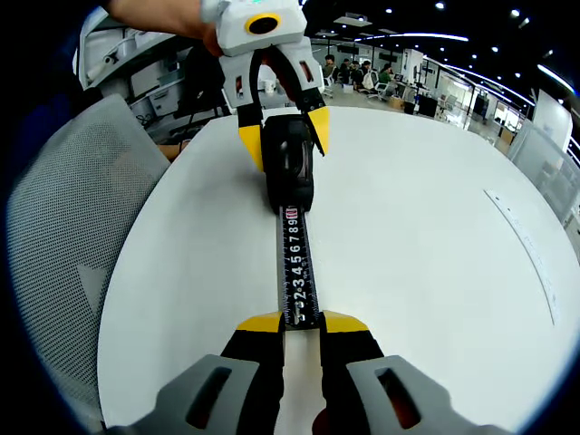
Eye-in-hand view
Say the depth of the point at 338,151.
~28.5 centimeters.

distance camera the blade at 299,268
~13.7 centimeters.

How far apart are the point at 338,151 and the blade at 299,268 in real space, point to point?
~21.7 centimeters.

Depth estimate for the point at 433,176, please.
~24.3 centimeters.

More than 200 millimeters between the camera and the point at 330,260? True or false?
False.

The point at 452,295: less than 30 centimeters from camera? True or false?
True.

